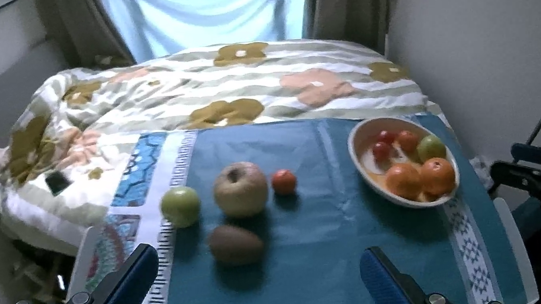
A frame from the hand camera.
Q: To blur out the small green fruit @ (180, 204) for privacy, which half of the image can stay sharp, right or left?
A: Right
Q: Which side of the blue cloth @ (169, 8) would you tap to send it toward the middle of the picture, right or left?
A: Left
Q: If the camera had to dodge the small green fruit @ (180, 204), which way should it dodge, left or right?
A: Right
